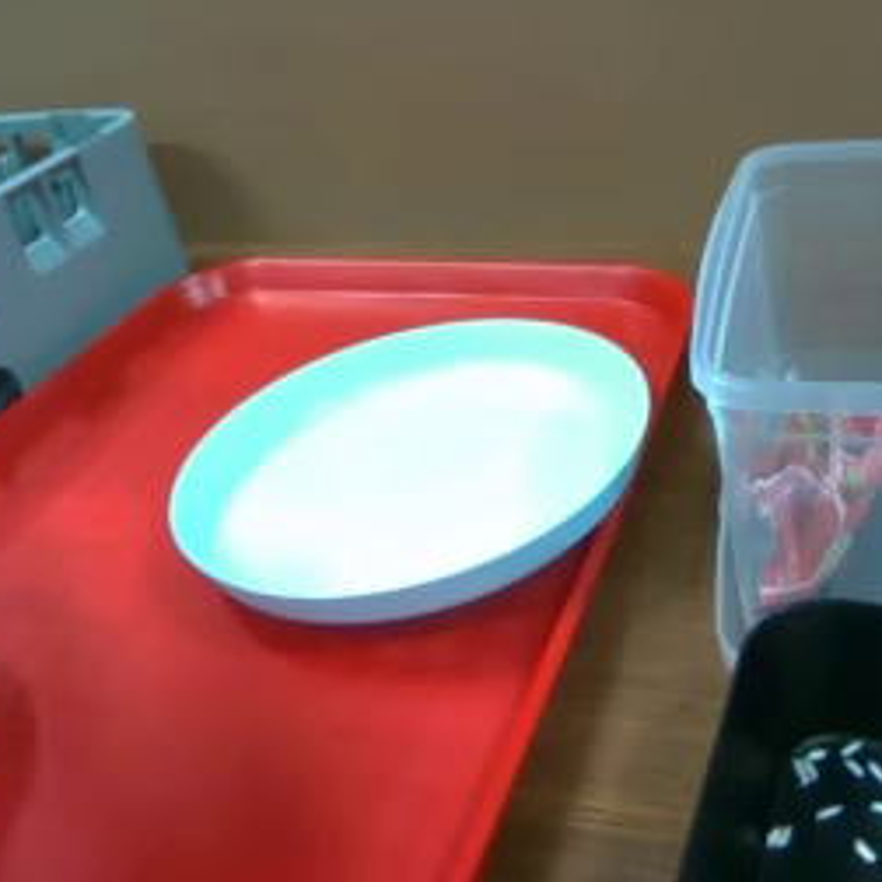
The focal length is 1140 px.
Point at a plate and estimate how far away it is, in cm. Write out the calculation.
Pixel: (421, 463)
Endpoints: (177, 540), (648, 405)
Apparent size = √((648 - 177)² + (540 - 405)²) = 490 px
Real size ≈ 18.4 cm
Depth = focal length · real size / apparent size = 1140 · 18.4 / 490 = 42.8 cm
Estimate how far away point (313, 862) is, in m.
0.299
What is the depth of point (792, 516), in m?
0.318
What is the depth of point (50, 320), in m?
0.572
